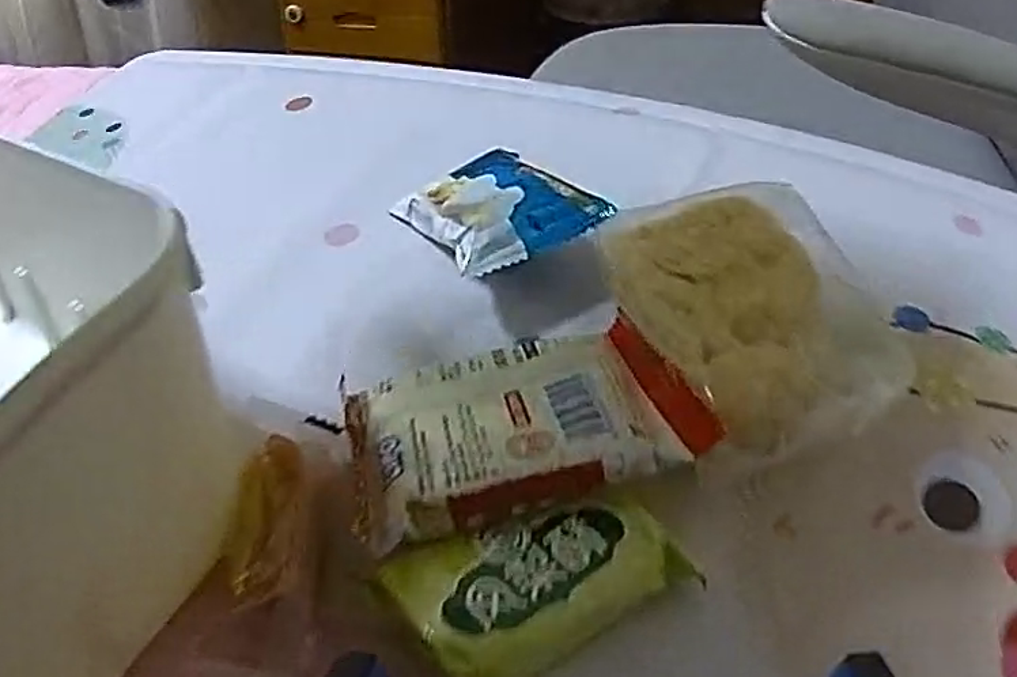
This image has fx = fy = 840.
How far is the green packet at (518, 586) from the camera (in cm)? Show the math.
Real span ~ 5.7 cm
Edge pixels: (427, 646), (642, 506)
Apparent span = sqrt((642 - 427)**2 + (646 - 506)**2) = 257 px
Depth = focal length * real span / apparent span = 840 * 5.7 / 257 = 18.6 cm
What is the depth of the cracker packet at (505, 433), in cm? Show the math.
Real span ~ 8.1 cm
Edge pixels: (352, 478), (682, 381)
Apparent span = sqrt((682 - 352)**2 + (478 - 381)**2) = 344 px
Depth = focal length * real span / apparent span = 840 * 8.1 / 344 = 19.8 cm
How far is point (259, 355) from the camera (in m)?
0.238
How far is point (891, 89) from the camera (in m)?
0.376
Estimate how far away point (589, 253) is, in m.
0.270
